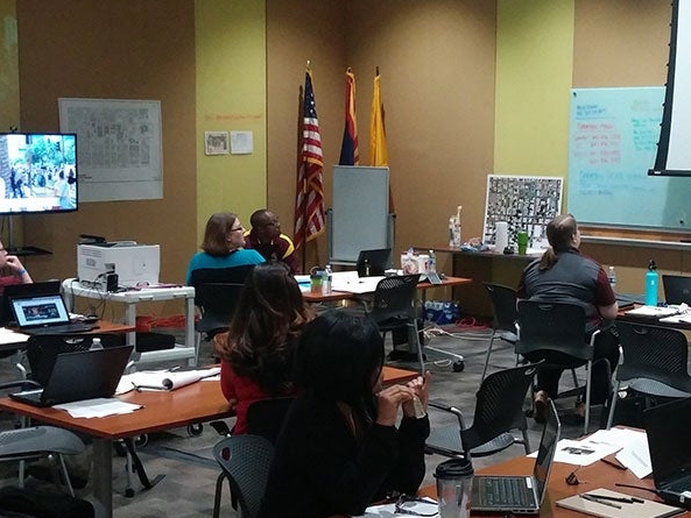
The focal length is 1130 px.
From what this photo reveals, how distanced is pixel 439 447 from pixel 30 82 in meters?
5.87

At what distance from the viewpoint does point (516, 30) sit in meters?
10.4

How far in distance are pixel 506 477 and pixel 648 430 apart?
1.41 ft

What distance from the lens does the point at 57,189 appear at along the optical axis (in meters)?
9.10

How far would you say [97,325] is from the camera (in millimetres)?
6303

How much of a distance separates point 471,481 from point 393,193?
9.03m

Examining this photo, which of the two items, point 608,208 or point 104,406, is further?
point 608,208

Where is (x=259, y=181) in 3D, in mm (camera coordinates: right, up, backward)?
(-836, 761, -11124)

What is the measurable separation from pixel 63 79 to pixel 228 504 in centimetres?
534

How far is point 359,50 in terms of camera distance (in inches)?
462

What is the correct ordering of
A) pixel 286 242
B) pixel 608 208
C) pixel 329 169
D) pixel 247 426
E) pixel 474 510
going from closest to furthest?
1. pixel 474 510
2. pixel 247 426
3. pixel 286 242
4. pixel 608 208
5. pixel 329 169

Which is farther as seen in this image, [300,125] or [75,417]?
[300,125]

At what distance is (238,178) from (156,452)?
5.11 meters

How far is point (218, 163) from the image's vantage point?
35.3 feet

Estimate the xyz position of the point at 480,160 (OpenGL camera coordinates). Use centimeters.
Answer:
(130, 95, -1075)

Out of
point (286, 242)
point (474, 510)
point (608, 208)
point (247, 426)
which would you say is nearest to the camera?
point (474, 510)

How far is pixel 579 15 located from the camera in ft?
32.4

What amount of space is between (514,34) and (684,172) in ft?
7.57

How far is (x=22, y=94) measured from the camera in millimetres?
9275

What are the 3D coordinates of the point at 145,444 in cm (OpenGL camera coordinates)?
(-111, -103, -632)

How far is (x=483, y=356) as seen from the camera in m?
8.95

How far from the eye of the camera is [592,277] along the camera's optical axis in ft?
21.4
